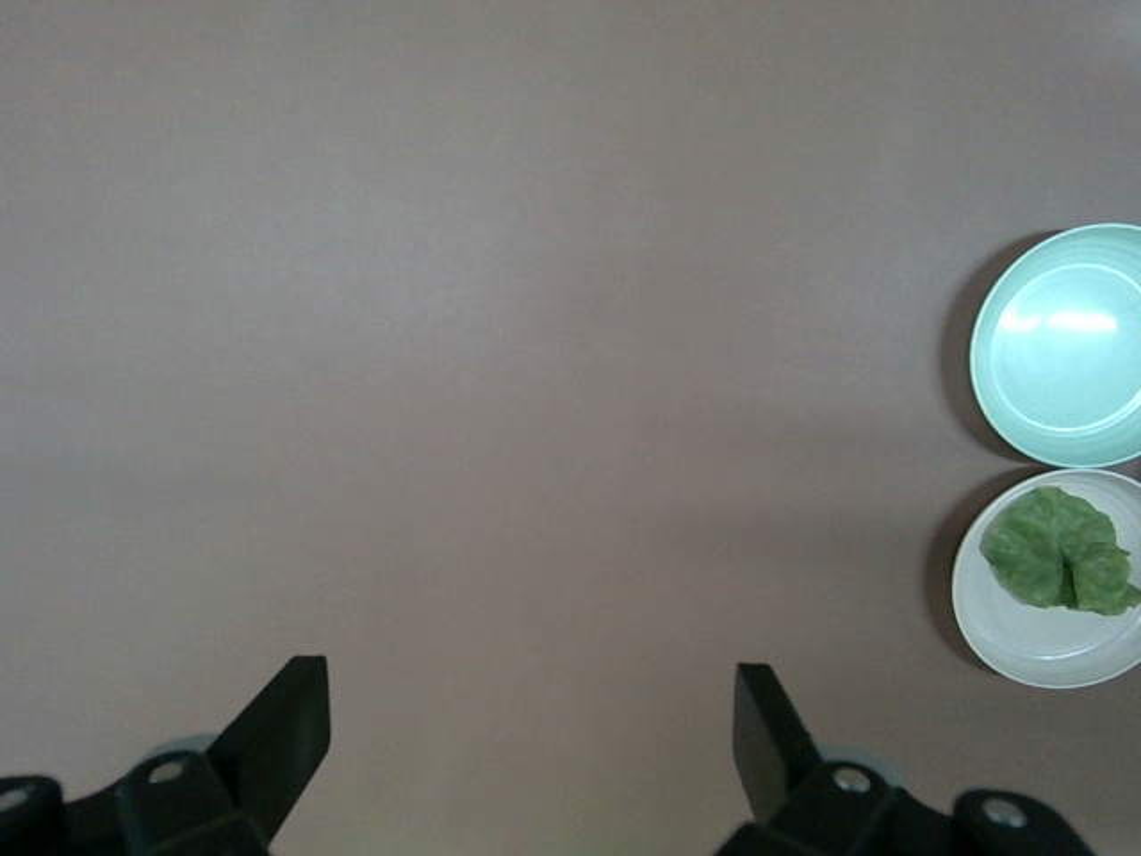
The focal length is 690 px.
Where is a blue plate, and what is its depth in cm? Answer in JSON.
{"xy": [1056, 343], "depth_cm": 57.7}
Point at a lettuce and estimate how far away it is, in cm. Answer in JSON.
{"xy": [1052, 551], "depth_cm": 58.8}
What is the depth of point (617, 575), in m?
0.627
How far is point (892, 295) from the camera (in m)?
0.583
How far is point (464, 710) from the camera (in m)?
0.651
